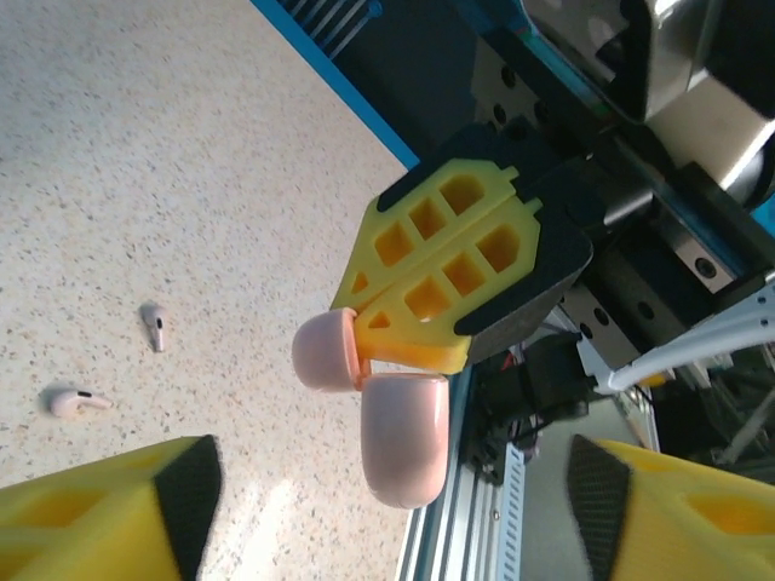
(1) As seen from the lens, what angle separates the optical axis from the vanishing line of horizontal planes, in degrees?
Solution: 38
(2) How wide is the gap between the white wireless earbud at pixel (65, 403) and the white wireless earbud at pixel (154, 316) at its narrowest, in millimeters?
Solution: 49
